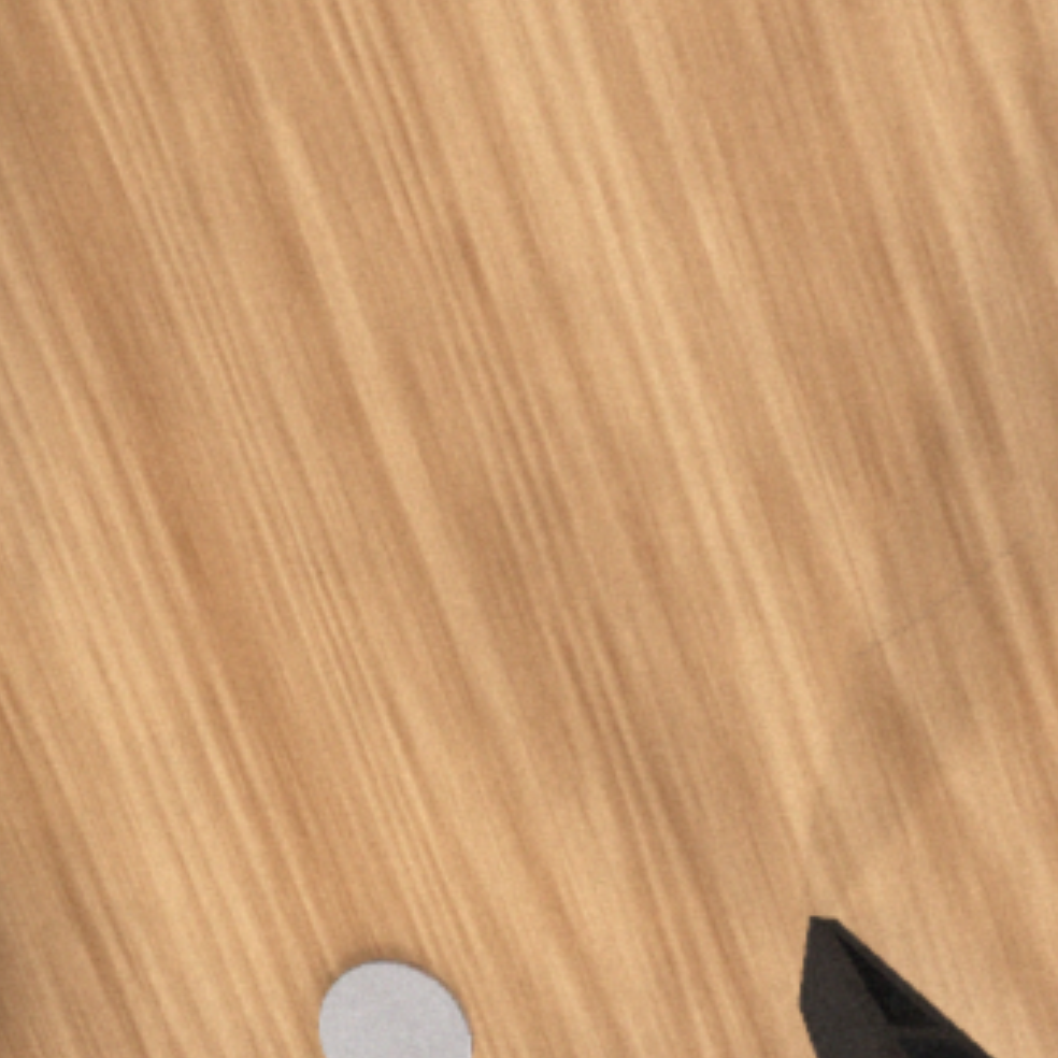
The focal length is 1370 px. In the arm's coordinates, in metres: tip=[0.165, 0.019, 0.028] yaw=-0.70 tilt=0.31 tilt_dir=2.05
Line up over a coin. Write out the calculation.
Coin: pixel (395, 1033)
Where the gripper would land: (434, 884)
Gap right in the image ~ -0.006 m
Gap up in the image ~ -0.023 m
Image right, in the arm's axes = (cos(yaw), sin(yaw)) = (cos(-0.70), sin(-0.70)) = (0.765, -0.644)
Image up, in the arm's axes = (-sin(yaw), cos(yaw)) = (0.644, 0.765)
Move = gap right * image right + gap up * image up = -0.006 * (0.765, -0.644) + (-0.023) * (0.644, 0.765) = (-0.019, -0.014) m
Target = tip + move = (0.165, 0.019) + (-0.019, -0.014) = (0.146, 0.005) m
Length of the move = sqrt((-0.019)**2 + (-0.014)**2) = 0.024 m
Lined up before the move (within 0.02 m)? 0.024 >= 0.02, so no
